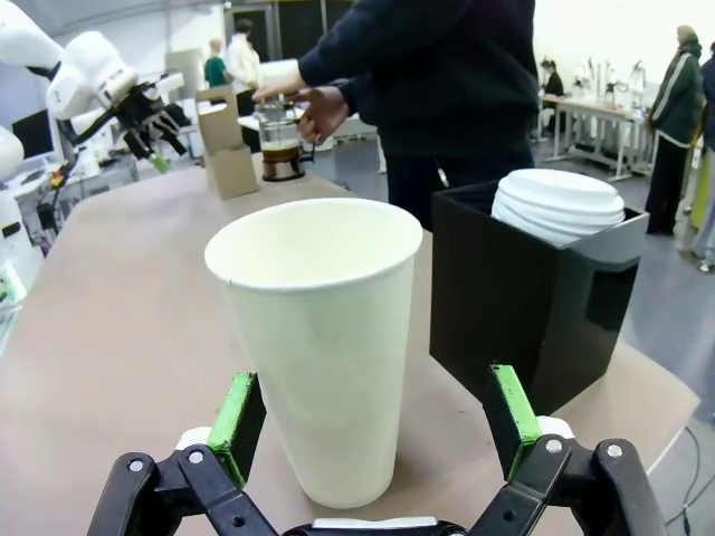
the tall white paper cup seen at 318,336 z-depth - 13.9 cm
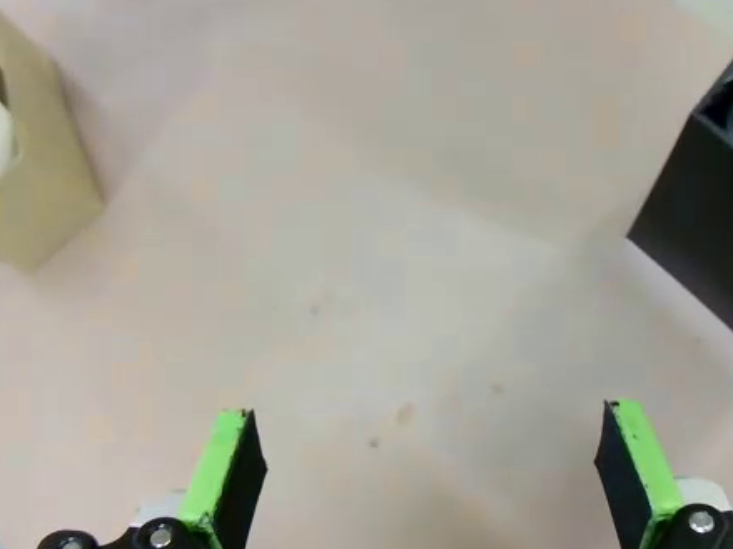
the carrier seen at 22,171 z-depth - 32.2 cm
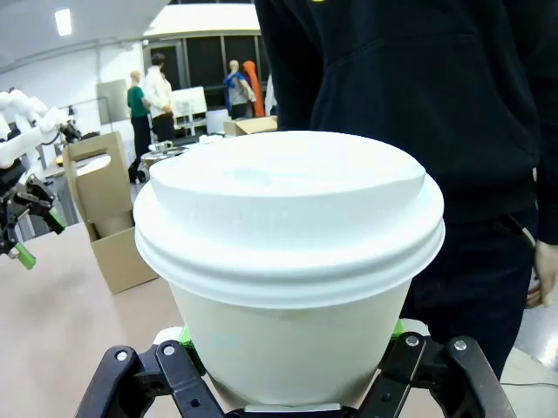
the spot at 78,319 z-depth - 36.9 cm
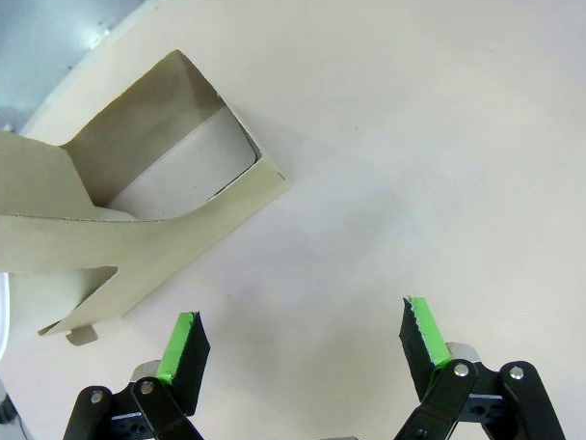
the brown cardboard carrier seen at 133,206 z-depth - 26.8 cm
